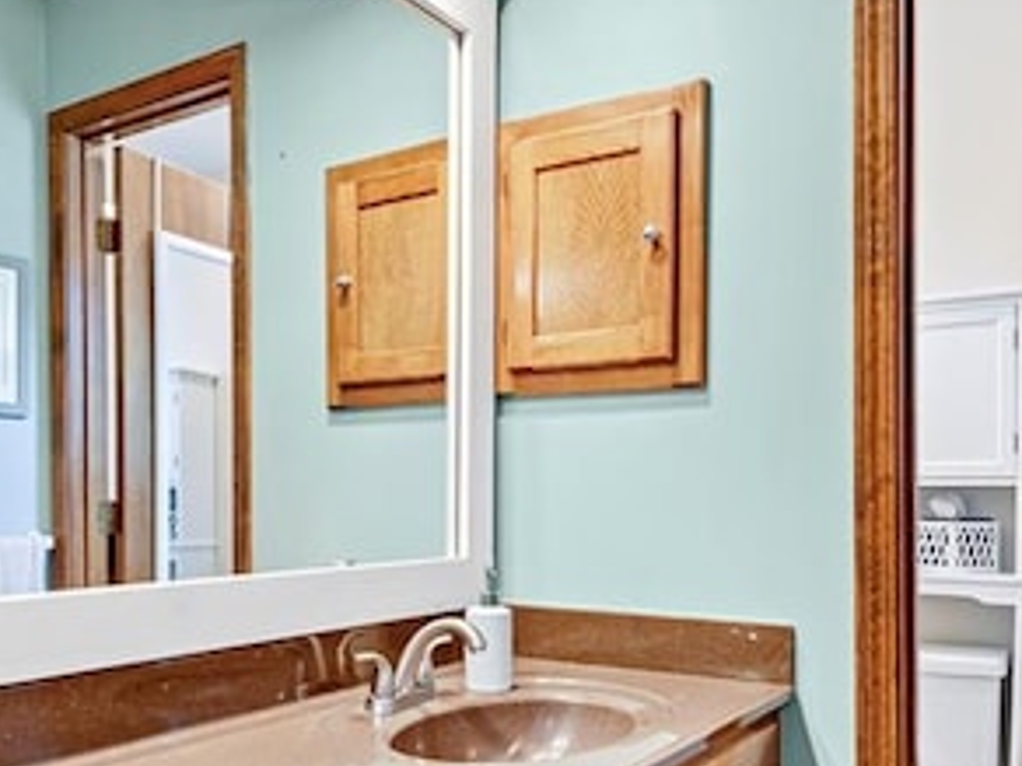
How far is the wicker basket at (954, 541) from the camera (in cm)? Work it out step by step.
Edges: (916, 544), (1003, 544)
True span ≈ 22.9 cm
Span in the image = 1003 − 916 = 87 px
Focal length ≈ 1070 px
Depth = focal length × true span ÷ span in the image = 1070 × 22.9 ÷ 87 = 281.6 cm
